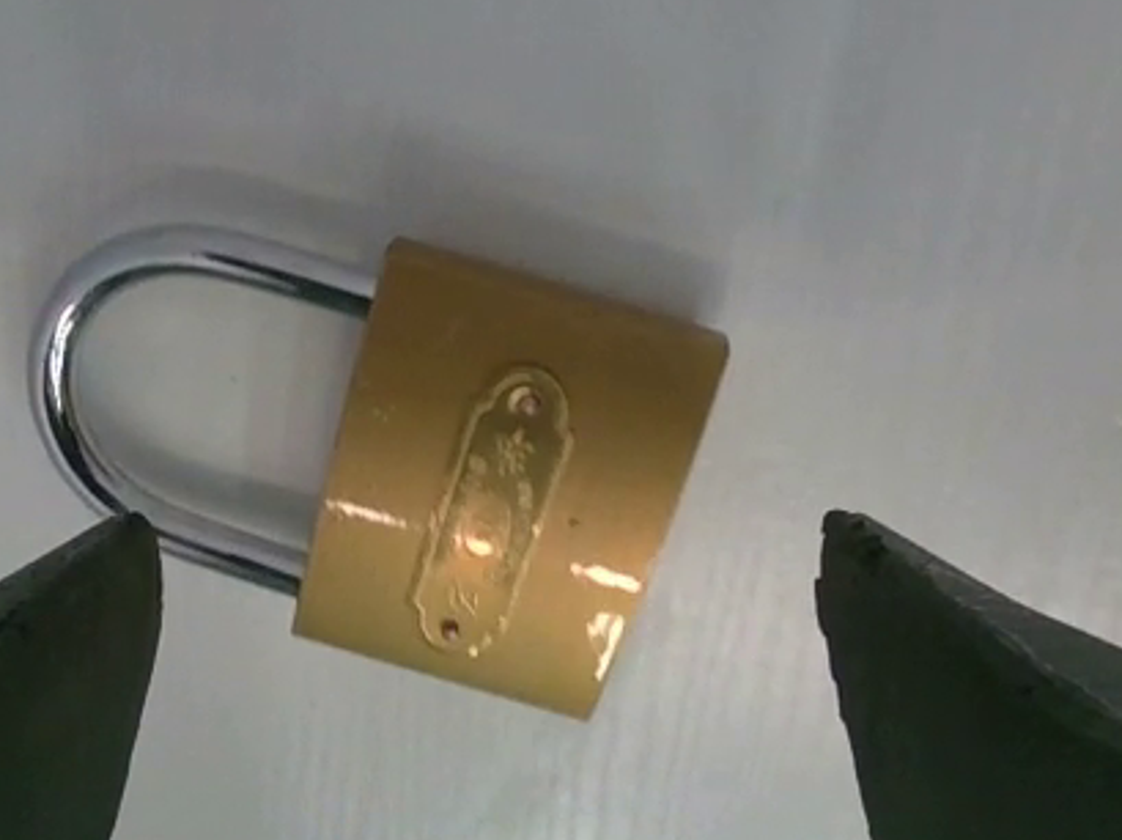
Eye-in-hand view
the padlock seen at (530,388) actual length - 10 cm
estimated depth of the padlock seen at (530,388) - 16 cm
